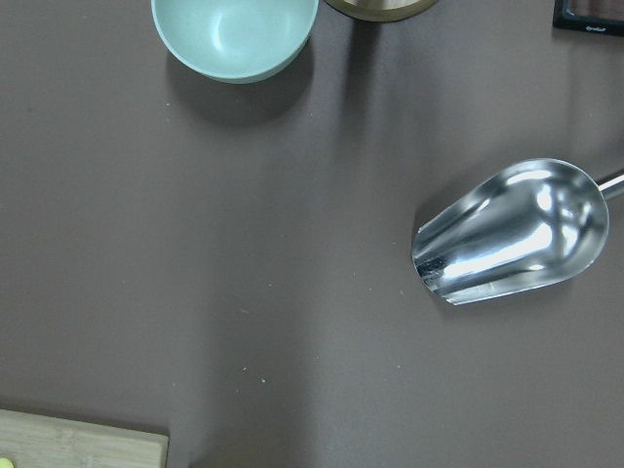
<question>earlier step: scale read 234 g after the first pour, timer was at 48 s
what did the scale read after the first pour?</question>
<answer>234 g</answer>
<question>camera to pixel x=565, y=207 distance pls
In millimeters, please.</question>
<answer>355 mm</answer>
<question>Depth to the metal scoop at x=512, y=234, please. In millimeters, please.</question>
<answer>364 mm</answer>
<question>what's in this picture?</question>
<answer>a grey surface with a shiny metal scoop on the right, a pale mint bowl at the top, part of a round metal object beside it, a dark object in the top right corner and the corner of a light board at the bottom left.</answer>
<question>Using depth, how far is pixel x=466, y=320 from the metal scoop at x=512, y=234 in millimeters?</question>
<answer>82 mm</answer>
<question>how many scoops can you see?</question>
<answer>there's one scoop.</answer>
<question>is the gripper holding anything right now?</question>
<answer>no, it doesn't look like it's holding anything.</answer>
